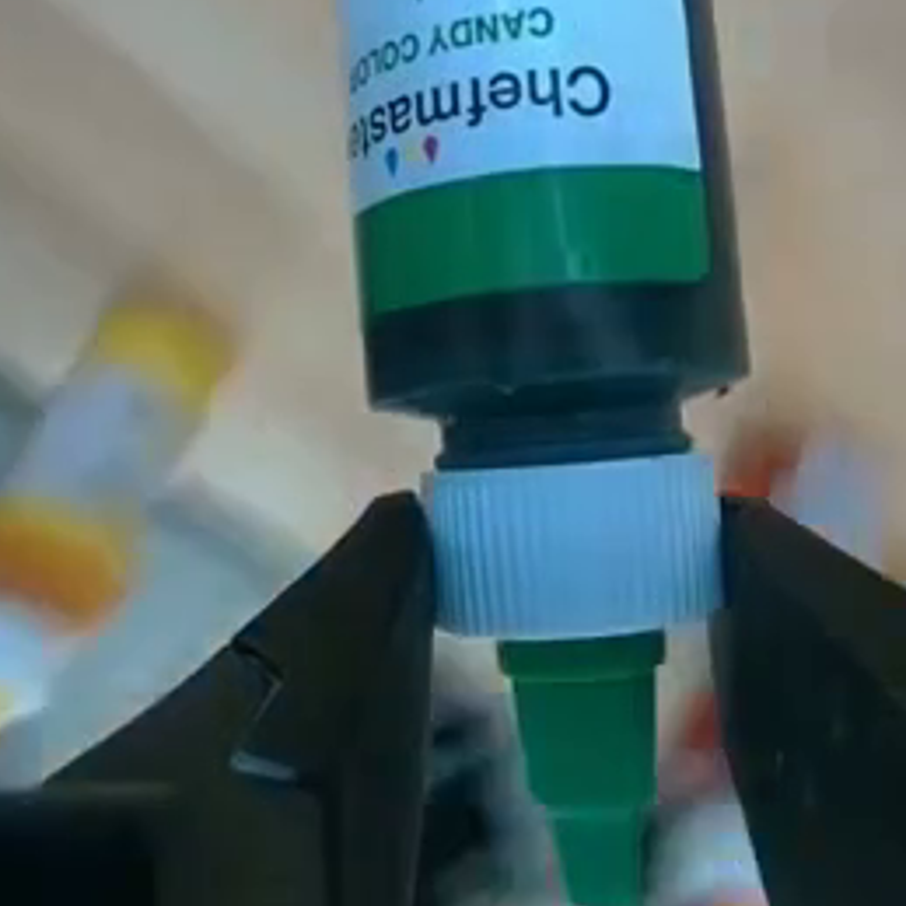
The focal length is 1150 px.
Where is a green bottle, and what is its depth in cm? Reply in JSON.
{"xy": [522, 75], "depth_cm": 9.1}
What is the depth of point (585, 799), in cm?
9.5
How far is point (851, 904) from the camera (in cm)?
7.8
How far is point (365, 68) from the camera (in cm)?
9.8
